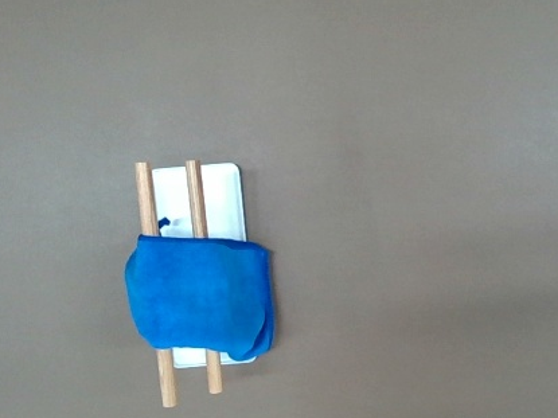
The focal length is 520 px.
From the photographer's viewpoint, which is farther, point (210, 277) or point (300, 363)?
point (300, 363)

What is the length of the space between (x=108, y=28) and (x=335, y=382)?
0.50 meters

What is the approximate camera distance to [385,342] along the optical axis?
2.047 ft

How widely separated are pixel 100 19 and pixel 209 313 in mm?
369

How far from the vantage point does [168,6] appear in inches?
25.36

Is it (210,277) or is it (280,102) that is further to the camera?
(280,102)

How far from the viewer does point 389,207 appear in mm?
623

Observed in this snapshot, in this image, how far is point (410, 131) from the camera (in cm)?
62.0

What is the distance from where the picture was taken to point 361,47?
2.049ft

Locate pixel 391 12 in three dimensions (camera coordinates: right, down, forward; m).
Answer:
(0.133, -0.229, 0.621)

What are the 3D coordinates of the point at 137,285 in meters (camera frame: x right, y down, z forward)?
(-0.139, 0.077, 0.532)

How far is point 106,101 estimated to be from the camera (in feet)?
2.14

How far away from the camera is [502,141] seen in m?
0.61

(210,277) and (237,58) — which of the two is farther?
(237,58)

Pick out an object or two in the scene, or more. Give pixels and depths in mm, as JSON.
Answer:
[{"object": "tray", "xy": [222, 192], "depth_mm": 633}, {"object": "rods", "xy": [143, 199], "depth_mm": 513}]

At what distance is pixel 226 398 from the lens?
642mm

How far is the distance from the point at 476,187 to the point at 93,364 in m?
0.52

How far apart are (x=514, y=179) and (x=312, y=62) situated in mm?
279
